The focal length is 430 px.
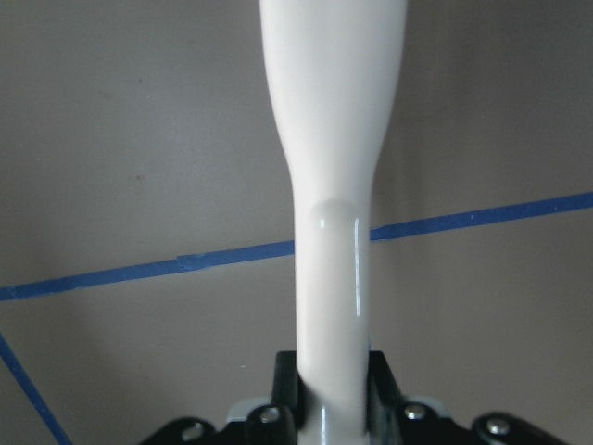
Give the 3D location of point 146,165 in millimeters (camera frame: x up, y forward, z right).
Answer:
(29, 227, -82)

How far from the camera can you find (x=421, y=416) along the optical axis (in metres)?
0.11

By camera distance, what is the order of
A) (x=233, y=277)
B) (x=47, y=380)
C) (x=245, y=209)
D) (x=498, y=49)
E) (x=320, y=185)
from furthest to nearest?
(x=47, y=380) → (x=233, y=277) → (x=245, y=209) → (x=498, y=49) → (x=320, y=185)

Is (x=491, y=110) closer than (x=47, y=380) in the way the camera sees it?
Yes

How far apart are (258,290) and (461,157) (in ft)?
0.46

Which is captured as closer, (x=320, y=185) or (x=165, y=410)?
(x=320, y=185)

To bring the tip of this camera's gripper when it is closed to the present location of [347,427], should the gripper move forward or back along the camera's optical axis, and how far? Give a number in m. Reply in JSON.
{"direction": "back", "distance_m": 0.026}

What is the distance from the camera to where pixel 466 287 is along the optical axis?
10.46 inches

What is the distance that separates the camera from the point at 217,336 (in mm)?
281

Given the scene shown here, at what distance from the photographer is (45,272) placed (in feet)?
0.84

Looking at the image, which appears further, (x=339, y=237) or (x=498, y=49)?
(x=498, y=49)

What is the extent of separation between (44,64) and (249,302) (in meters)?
0.17

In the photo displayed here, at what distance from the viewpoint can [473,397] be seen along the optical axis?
0.31 m

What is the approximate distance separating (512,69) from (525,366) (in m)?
0.20

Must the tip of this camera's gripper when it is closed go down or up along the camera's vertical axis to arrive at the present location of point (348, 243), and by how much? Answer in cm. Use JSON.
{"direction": "up", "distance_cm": 5.3}

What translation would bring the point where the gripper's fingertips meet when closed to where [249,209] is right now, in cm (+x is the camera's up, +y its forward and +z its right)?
(6.5, 8.0, -4.0)

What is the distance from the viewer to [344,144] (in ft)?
0.40

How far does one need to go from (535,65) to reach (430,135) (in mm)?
58

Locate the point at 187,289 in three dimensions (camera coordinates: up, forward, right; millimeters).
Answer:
(-43, 264, -70)

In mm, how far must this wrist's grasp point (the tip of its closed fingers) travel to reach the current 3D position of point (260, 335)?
128

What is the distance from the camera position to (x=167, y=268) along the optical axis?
0.842ft

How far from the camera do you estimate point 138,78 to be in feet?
0.68

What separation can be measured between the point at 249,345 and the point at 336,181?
19.1 cm

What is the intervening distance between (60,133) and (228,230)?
0.10m

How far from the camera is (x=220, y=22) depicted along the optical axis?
195mm

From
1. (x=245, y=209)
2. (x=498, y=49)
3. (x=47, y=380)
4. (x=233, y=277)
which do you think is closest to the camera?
(x=498, y=49)

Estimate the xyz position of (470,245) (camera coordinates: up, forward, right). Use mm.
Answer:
(-15, 252, 99)
